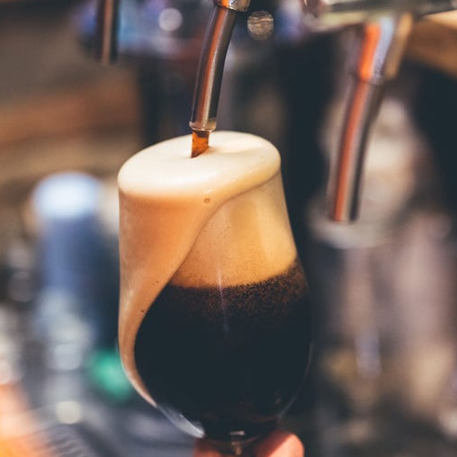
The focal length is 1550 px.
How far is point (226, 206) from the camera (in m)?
0.697
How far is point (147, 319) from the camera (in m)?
0.706
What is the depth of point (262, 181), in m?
0.705
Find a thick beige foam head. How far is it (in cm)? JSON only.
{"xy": [198, 224], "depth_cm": 69.2}
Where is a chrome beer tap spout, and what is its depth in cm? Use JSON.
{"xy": [219, 39], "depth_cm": 70.0}
